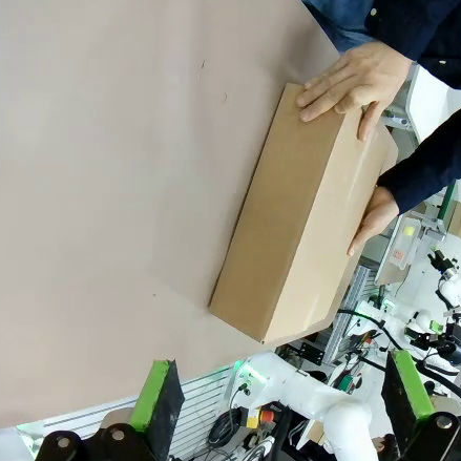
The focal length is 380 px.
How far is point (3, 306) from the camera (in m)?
0.289
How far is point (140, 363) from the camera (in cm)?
48.2
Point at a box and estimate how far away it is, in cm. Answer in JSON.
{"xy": [287, 272], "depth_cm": 49.1}
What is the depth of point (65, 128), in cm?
28.2
